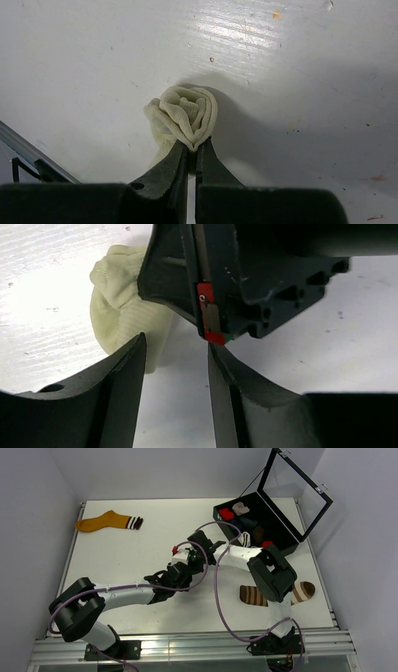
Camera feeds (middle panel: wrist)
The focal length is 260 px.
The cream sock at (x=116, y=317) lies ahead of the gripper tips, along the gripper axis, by 23 millimeters.
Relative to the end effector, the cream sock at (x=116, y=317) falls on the left.
